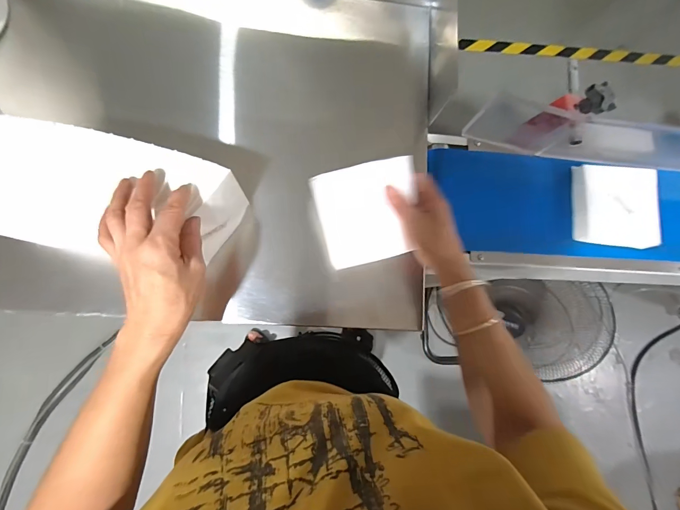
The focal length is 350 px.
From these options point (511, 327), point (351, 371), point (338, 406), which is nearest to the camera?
point (338, 406)

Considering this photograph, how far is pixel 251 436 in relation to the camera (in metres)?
0.256

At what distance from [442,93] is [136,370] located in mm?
512

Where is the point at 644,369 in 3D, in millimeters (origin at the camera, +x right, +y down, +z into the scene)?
(1278, 479, 1457)

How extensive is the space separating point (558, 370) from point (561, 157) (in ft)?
2.669

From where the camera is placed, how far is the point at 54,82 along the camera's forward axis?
0.588 m

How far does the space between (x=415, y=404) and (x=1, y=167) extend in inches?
50.78

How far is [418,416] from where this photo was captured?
0.821 feet

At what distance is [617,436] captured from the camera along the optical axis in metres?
1.401

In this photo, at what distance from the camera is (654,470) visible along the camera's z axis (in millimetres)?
1419

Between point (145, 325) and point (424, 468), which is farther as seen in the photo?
point (145, 325)

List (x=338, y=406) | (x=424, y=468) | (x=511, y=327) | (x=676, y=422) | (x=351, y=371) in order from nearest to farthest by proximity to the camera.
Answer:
(x=424, y=468) < (x=338, y=406) < (x=351, y=371) < (x=511, y=327) < (x=676, y=422)

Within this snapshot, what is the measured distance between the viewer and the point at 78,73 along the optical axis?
0.633m

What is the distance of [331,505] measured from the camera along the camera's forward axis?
0.198 metres

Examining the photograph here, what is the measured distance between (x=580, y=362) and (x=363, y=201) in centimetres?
95.7

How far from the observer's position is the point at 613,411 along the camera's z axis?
1415 mm

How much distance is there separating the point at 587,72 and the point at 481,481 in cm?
207.5

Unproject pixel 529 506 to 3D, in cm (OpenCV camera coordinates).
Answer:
(10.1, 13.4, 18.5)

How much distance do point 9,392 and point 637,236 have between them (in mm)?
1802

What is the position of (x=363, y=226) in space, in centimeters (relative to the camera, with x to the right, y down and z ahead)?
(3.0, -3.7, 44.2)

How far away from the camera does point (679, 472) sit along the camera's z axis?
1.427 metres

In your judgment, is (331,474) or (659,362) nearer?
(331,474)
